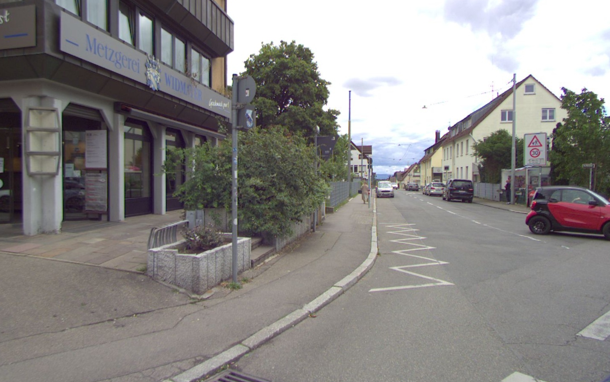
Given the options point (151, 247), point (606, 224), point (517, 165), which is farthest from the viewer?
point (517, 165)

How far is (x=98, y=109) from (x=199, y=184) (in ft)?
9.30

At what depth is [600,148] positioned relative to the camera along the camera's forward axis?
26.0 metres

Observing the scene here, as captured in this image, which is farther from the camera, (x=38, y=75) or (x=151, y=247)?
(x=38, y=75)

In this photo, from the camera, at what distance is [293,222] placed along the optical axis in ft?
34.6

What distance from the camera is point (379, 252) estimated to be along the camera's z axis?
9.59 metres

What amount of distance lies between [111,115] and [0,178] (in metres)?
2.69

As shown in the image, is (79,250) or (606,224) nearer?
(79,250)

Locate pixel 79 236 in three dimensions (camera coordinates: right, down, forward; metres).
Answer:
(-3.97, 0.77, 7.07)

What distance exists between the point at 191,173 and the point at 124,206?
87.1 inches

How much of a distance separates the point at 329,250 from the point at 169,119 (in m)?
5.41

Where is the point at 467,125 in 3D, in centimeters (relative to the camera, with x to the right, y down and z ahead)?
(1965, -776, 5378)

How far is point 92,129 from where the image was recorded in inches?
367

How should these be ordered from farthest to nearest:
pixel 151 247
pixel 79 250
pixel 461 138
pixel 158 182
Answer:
pixel 461 138, pixel 158 182, pixel 79 250, pixel 151 247

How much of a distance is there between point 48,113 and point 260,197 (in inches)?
169

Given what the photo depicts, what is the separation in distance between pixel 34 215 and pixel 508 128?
124 ft

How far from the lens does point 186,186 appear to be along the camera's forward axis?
359 inches

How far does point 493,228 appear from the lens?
1525 centimetres

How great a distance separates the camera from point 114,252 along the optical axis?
20.3ft

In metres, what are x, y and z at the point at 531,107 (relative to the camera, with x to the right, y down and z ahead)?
(22.98, -8.20, 45.62)

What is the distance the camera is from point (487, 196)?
41.1 m

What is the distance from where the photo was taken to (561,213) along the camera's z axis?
14061 millimetres
